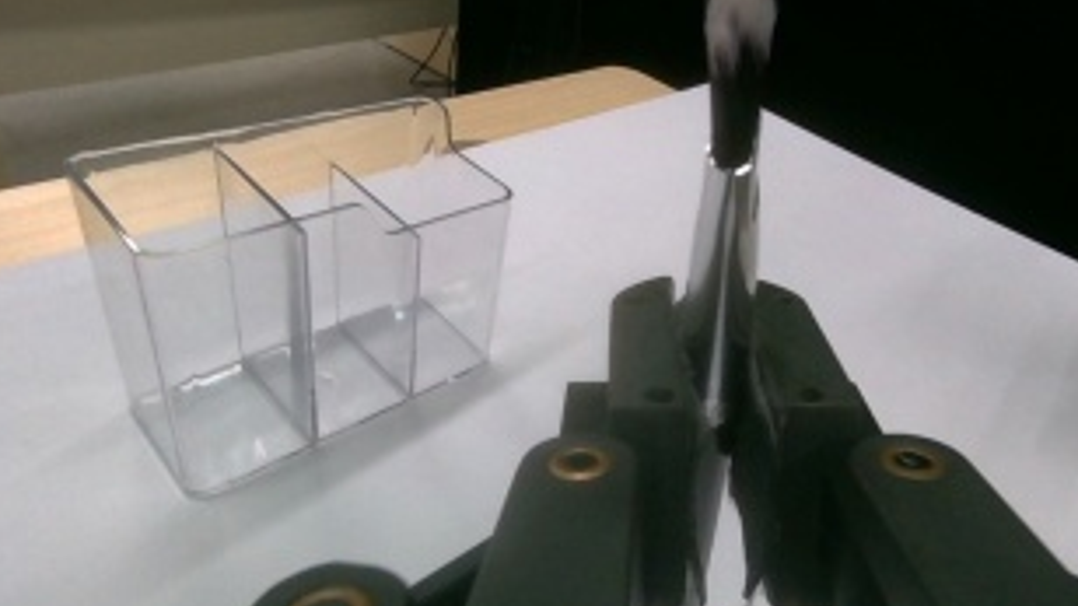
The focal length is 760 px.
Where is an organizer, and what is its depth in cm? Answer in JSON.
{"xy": [299, 236], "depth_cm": 21.7}
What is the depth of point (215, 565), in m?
0.234
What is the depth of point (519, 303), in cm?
37.1
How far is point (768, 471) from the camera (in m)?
0.079
